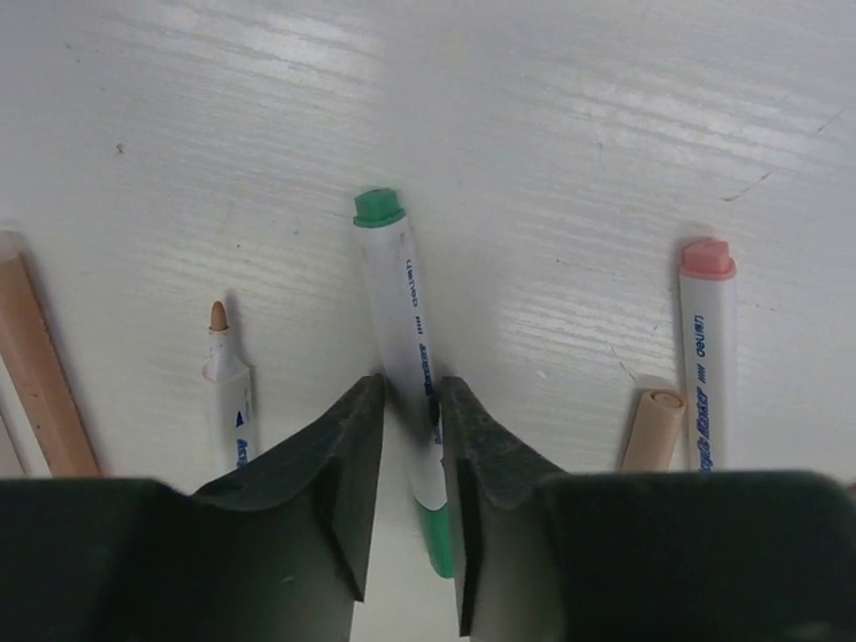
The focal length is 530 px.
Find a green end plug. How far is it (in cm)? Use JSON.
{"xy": [379, 207], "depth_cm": 12.3}
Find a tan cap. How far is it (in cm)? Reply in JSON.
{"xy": [661, 408], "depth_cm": 14.5}
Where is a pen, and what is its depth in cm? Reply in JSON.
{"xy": [384, 234], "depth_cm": 12.5}
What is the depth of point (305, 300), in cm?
13.8
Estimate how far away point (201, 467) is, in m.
0.161
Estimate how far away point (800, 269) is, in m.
0.135
